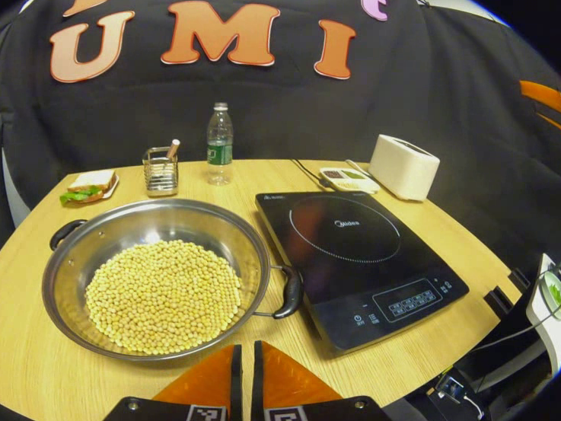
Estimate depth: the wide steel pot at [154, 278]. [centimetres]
Somewhere near 28.4 cm.
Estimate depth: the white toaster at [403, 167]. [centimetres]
Somewhere near 62.9 cm.
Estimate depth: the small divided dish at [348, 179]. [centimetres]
Somewhere near 69.8 cm.
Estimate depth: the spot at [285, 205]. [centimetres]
Somewhere near 45.3 cm.
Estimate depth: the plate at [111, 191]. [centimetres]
Somewhere near 49.6 cm.
